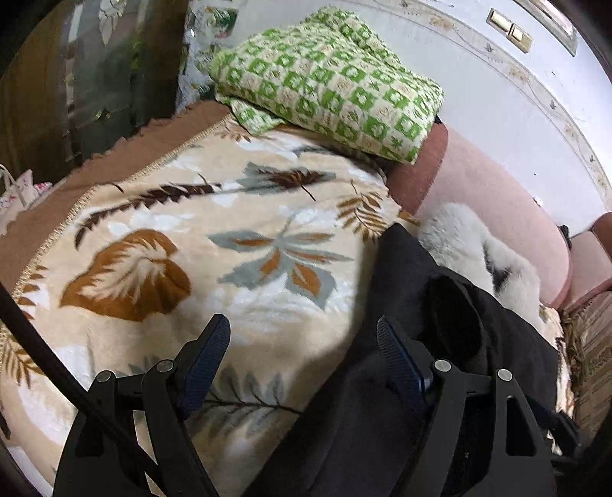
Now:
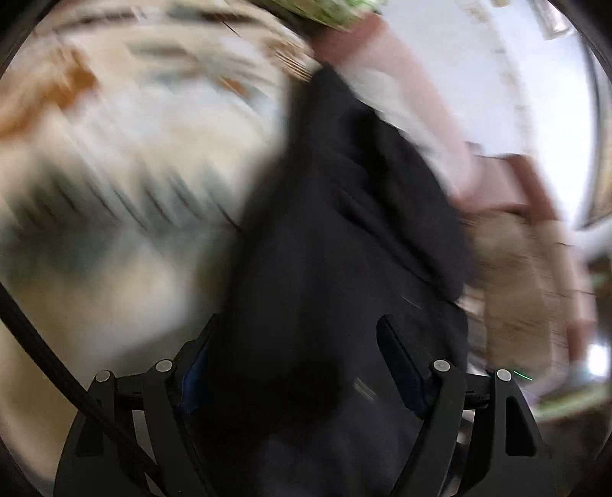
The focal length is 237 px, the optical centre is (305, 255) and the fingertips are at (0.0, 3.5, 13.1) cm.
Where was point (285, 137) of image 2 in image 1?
[352, 322]
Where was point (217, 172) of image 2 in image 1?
[279, 370]
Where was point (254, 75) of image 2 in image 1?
[329, 254]
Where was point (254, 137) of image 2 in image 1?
[320, 337]
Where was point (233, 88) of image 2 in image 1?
[304, 279]
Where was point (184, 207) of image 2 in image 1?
[250, 392]
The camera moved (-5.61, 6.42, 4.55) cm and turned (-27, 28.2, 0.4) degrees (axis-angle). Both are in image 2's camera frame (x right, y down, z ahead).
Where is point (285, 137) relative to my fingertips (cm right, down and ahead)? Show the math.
Match in image 1: (352, 322)
Lens distortion: too large to triangulate
Estimated depth: about 20.0 cm
Right of the camera: about -1.8 cm
Down from the camera: about -11.0 cm
Offset = (right, down, depth) - fingertips = (-1.8, -11.0, 20.0) - (0.0, 3.5, 13.1) = (-1.8, -14.5, 6.9) cm
Between the fingers? no
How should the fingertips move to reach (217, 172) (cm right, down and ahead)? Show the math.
Match in image 1: (279, 370)
Lens distortion: too large to triangulate
Estimated depth: about 13.1 cm
Right of the camera: about -5.3 cm
Down from the camera: about -5.1 cm
Offset = (right, down, depth) - fingertips = (-5.3, -5.1, 13.1) - (0.0, 3.5, 13.1) = (-5.3, -8.6, 0.0) cm
Between the fingers? no
